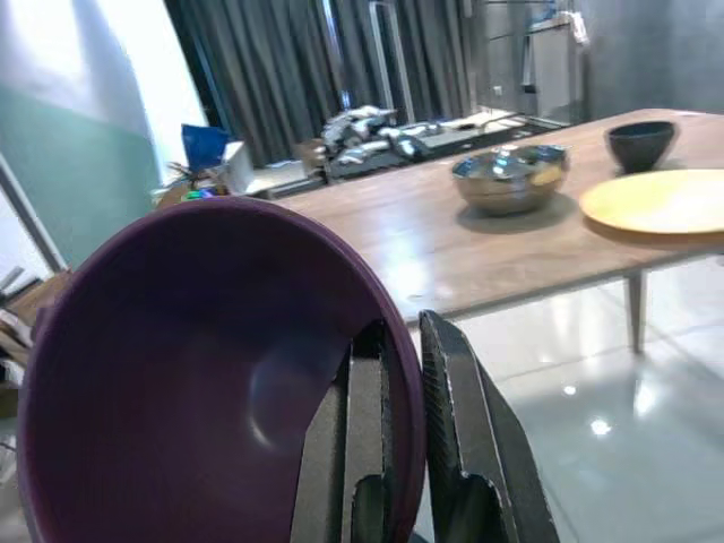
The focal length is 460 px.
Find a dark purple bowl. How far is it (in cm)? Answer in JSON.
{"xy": [189, 351], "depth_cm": 12.8}
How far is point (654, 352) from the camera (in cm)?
133.1
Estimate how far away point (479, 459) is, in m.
0.06
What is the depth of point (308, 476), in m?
0.07
